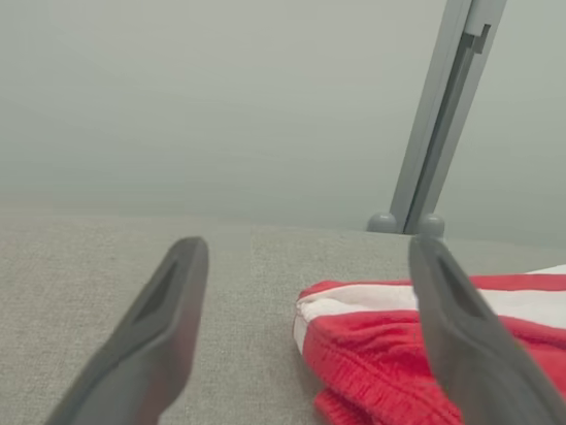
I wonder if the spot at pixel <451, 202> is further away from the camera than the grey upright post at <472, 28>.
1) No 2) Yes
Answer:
2
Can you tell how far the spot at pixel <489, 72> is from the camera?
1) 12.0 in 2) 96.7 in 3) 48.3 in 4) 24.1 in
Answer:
4
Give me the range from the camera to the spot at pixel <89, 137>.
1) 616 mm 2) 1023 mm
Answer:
1
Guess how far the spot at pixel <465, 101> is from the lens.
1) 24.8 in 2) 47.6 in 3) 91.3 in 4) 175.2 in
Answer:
1
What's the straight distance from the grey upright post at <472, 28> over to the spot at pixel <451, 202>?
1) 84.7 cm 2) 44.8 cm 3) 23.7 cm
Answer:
3
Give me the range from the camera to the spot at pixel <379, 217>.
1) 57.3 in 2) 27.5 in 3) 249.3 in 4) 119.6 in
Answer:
2
